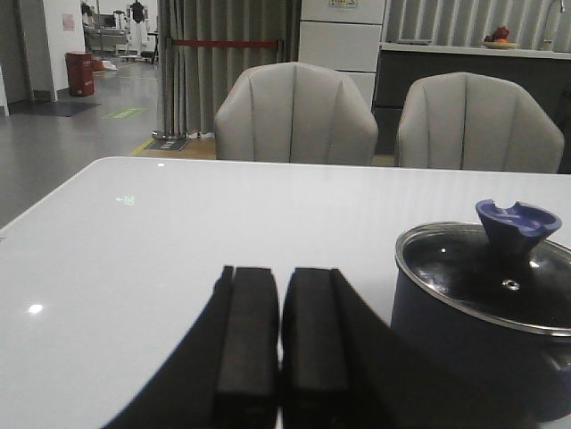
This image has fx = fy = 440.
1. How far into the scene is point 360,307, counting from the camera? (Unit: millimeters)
91
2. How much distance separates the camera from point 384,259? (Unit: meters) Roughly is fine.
0.54
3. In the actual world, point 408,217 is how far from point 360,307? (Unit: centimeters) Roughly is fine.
61
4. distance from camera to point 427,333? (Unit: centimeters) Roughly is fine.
33
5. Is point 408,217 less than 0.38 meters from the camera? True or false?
False
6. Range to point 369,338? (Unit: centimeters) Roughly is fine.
8
